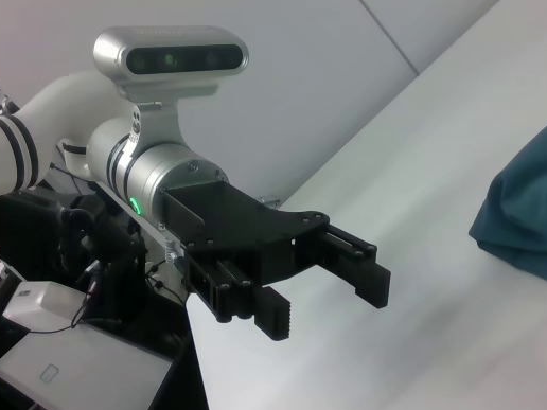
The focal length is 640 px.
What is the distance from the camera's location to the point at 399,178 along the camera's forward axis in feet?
2.045

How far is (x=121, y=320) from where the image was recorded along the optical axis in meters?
1.751

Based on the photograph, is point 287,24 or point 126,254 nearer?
point 287,24

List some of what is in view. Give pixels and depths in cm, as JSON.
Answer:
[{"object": "small white box", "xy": [49, 312], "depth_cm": 168.5}]

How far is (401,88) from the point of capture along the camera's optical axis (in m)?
0.854

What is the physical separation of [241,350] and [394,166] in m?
0.240

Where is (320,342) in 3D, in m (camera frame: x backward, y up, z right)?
(-0.492, -0.105, 0.036)

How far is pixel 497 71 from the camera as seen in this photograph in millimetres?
650

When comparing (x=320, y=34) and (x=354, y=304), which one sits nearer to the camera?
(x=354, y=304)

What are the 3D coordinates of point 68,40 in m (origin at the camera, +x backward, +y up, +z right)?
(-0.750, 0.191, -0.238)

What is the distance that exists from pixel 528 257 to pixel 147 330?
1.525m

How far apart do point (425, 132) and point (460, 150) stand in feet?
0.316

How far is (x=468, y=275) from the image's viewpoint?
422 mm

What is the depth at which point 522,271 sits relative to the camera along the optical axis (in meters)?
0.388

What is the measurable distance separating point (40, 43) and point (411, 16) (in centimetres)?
45.9

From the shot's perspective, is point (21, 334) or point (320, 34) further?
point (21, 334)

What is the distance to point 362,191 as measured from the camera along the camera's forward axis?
2.194 feet

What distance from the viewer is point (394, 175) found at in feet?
2.089
